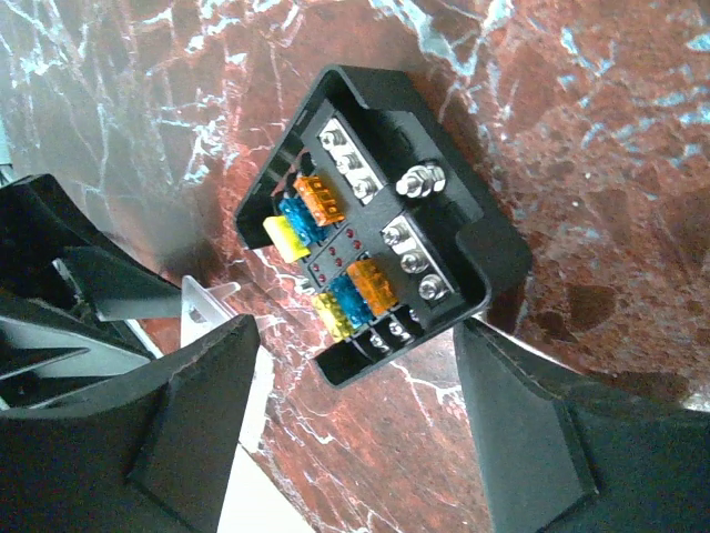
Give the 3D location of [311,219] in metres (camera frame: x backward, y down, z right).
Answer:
(-0.156, -0.018, -0.017)

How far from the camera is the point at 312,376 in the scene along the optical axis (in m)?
0.23

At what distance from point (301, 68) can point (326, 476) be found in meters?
0.22

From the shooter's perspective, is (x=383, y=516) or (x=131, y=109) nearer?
(x=383, y=516)

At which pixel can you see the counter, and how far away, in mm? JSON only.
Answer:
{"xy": [621, 133], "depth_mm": 111}

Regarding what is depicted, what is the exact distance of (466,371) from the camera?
0.447ft

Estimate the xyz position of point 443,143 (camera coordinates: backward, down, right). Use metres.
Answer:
(-0.134, -0.039, 0.026)

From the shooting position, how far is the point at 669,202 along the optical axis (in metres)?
0.11

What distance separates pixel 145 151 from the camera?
0.950 feet

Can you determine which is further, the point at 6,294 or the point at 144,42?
the point at 144,42

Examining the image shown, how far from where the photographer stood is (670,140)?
10.5 cm

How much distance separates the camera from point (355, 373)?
160 millimetres

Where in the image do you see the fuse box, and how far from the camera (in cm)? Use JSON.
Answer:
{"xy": [383, 255], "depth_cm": 14.0}

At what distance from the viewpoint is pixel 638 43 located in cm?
10.4

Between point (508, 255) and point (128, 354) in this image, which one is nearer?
point (508, 255)

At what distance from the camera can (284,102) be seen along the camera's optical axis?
190mm

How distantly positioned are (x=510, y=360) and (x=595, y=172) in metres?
0.06

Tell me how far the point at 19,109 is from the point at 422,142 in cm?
51.1

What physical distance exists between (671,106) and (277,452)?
0.27m
